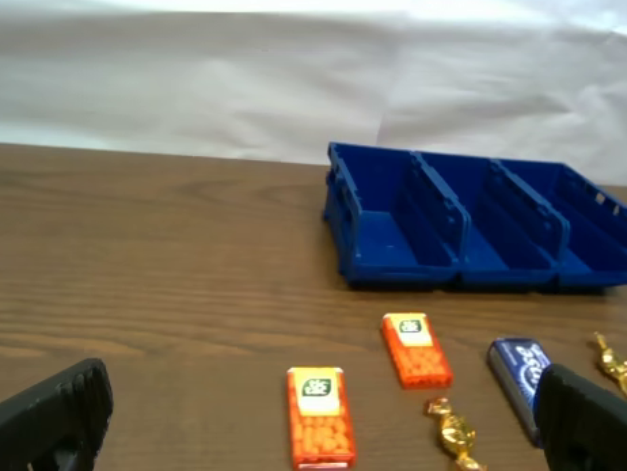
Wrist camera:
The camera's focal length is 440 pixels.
Am I, at my fingertips, closer than 7.4 inches to the blue three-compartment tray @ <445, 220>?

no

Determine the axial distance between the fingertips and the orange box @ <411, 341>. (in inches)

7.8 inches

Give the horizontal offset in the image from the fingertips to the orange box @ <411, 341>. (in inches)

2.5 inches to the right

